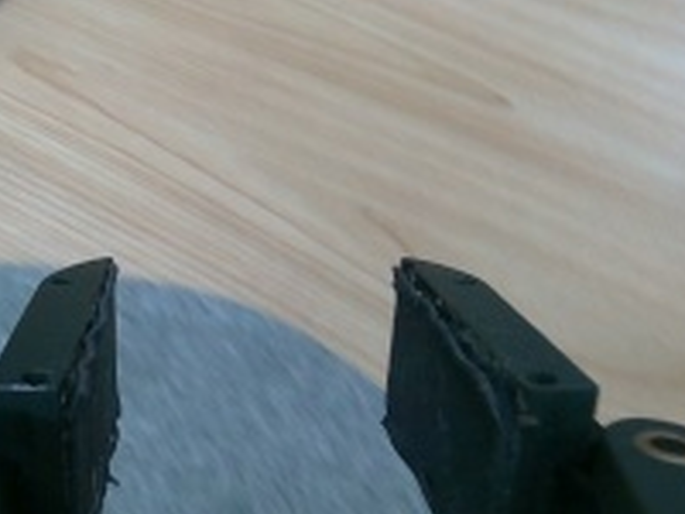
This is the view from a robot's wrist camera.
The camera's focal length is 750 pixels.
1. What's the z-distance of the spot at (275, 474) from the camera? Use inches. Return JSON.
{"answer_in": 6.9}
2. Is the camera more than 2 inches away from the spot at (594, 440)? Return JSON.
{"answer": true}
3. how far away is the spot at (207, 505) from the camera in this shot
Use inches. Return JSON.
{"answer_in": 6.6}
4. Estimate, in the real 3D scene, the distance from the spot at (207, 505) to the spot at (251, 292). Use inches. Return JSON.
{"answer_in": 2.2}
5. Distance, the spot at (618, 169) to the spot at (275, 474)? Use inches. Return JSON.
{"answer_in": 5.5}
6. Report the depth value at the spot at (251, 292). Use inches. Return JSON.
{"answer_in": 7.8}
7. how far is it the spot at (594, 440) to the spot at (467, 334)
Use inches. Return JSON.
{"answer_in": 0.7}
